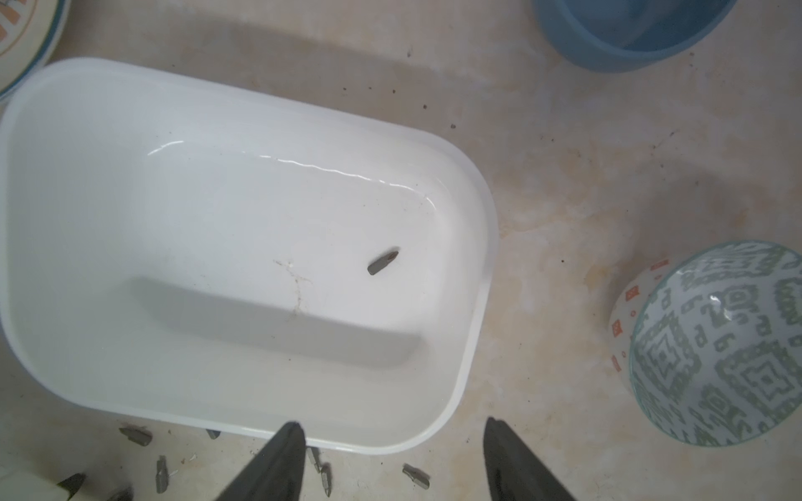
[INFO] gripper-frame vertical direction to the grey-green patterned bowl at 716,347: down
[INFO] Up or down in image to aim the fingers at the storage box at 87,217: up
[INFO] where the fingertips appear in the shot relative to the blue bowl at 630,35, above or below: below
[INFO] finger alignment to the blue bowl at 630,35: right 15.5cm, then up 13.0cm
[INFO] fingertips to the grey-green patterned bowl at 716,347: 25.5cm
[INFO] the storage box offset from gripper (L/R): left 17.6cm
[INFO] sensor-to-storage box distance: 15.8cm
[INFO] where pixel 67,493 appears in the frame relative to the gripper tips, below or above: below
